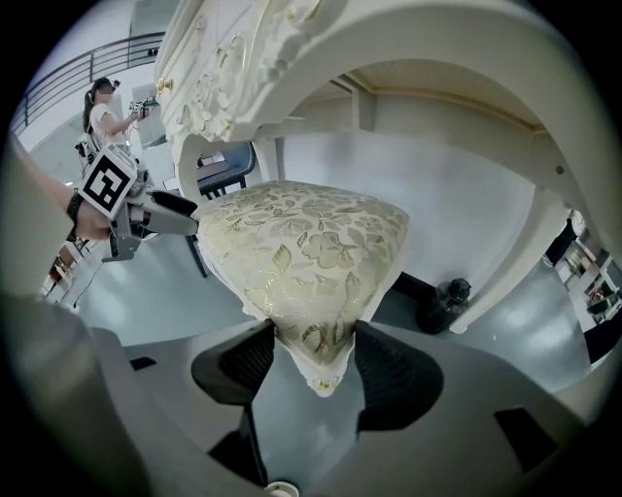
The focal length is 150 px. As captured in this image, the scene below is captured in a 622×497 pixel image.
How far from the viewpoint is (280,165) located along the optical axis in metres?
0.63

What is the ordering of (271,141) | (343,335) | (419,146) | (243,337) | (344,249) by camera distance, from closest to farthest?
(243,337)
(343,335)
(344,249)
(419,146)
(271,141)

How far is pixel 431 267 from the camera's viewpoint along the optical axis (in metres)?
0.42

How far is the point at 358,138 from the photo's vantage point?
0.36m

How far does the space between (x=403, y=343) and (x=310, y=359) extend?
0.208ft

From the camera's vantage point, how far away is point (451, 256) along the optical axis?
1.155ft

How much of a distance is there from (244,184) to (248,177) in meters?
0.11

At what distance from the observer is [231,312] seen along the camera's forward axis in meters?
0.51

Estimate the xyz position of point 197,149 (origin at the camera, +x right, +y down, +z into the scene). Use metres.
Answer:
(-0.244, -0.203, 0.220)

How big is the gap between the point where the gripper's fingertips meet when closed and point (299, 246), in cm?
5.7

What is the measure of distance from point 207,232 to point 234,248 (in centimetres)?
5.8

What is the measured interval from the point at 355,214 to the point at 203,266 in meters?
0.77

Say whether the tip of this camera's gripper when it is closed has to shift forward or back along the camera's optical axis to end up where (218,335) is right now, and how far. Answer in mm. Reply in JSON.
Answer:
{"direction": "back", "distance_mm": 40}

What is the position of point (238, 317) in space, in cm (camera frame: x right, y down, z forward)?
(-29.8, 27.3, 49.6)

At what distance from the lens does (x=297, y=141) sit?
501 mm

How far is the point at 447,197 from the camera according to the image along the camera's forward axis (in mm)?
292

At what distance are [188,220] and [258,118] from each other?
0.19 m

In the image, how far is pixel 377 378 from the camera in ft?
0.23

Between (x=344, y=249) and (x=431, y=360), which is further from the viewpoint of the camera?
(x=344, y=249)

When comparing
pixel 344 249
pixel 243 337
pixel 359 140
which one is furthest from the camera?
pixel 359 140

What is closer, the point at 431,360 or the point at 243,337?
the point at 431,360

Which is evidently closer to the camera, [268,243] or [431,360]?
[431,360]

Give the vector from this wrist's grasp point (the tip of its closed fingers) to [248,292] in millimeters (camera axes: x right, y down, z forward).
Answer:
(-47, -17, 1)

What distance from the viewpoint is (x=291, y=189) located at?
0.656 ft

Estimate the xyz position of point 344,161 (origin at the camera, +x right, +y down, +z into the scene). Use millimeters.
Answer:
(95, -284, 437)

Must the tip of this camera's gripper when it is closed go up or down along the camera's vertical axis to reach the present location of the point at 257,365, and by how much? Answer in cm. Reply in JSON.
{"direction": "down", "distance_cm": 2.3}
